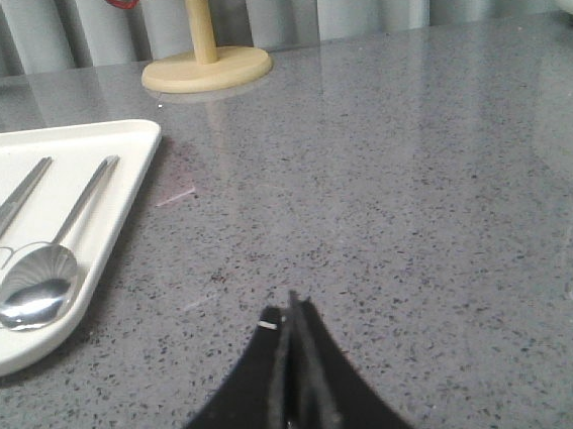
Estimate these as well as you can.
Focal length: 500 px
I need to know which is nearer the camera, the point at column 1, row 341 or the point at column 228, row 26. point at column 1, row 341
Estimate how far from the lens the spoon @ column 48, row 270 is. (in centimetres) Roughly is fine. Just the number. 25
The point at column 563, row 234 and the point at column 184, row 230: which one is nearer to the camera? point at column 563, row 234
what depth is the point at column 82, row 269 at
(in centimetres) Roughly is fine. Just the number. 26
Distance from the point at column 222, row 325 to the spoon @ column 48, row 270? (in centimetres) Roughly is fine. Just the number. 10
